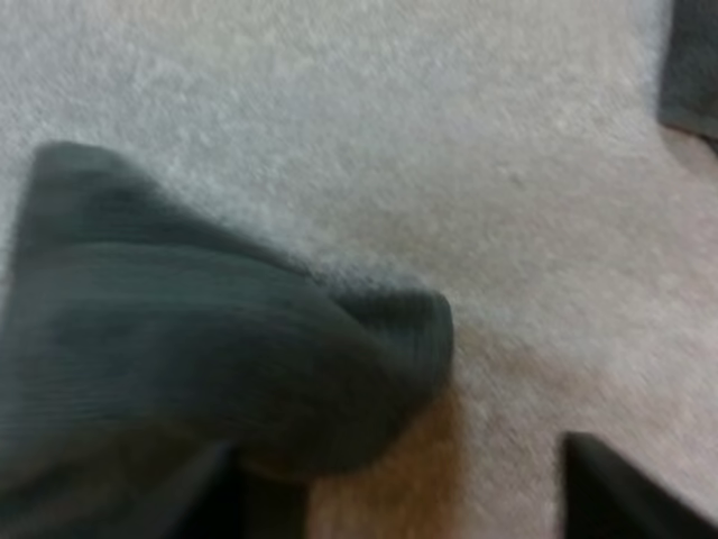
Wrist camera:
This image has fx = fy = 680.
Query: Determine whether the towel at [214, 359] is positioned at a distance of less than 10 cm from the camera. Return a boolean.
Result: false
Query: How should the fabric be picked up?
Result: Pinch a raised fold gently.
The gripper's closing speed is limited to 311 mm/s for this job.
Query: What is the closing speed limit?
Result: The closing speed limit is 311 mm/s.
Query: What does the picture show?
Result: A dark grey-green cloth lies bunched on a pale, speckled surface, with another dark piece at the top right corner and black gripper tips at the bottom.
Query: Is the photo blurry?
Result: Yes, the photo looks blurry.
